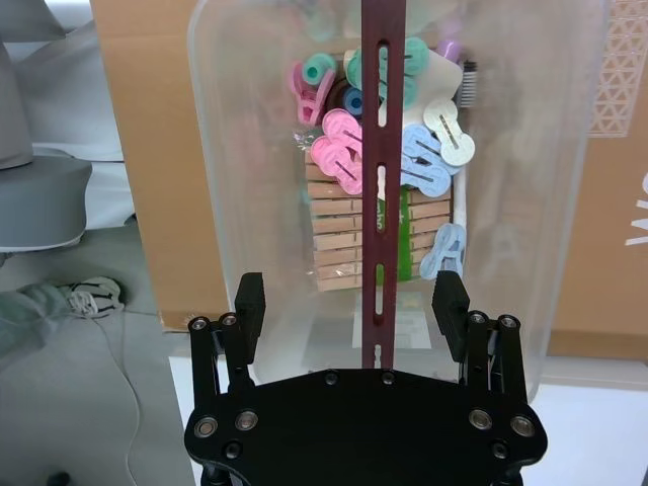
Q: Find the distance between pixel (59, 129) and the camera. Give it in m.
A: 0.520
Q: dist pixel (37, 290) to pixel (427, 96) in m?
A: 1.096
Q: What's the camera's distance to pixel (124, 189) in m?
A: 0.566
Q: Please tell me the depth of pixel (643, 271) as seen from the camera. Give it in m.
A: 0.358
